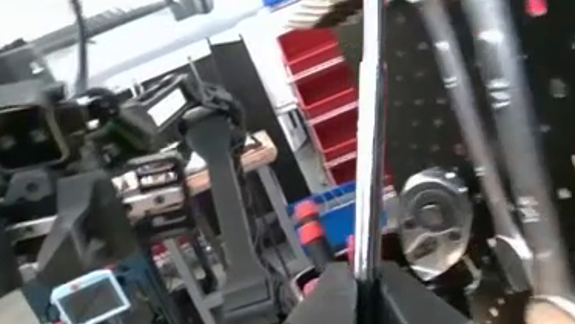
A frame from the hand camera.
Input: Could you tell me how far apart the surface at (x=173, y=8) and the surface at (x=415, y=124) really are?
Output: 3.95 metres
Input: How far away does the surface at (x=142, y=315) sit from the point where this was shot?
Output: 2.48 metres
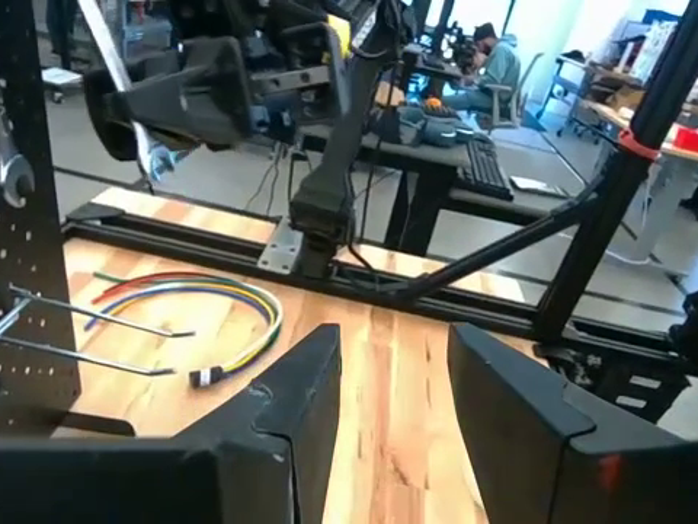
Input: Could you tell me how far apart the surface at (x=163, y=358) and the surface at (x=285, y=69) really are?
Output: 0.37 metres
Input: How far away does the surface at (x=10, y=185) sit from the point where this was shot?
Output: 0.30 metres
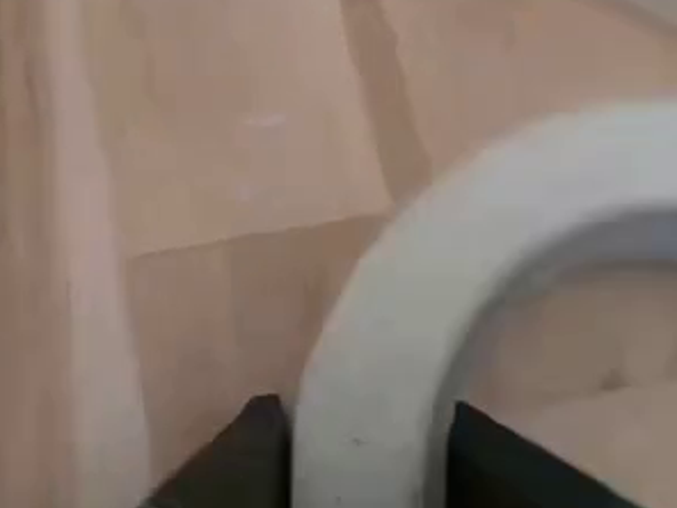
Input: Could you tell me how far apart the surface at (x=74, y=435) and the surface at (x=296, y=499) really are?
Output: 0.03 metres
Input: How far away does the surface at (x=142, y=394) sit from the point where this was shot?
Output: 0.10 metres
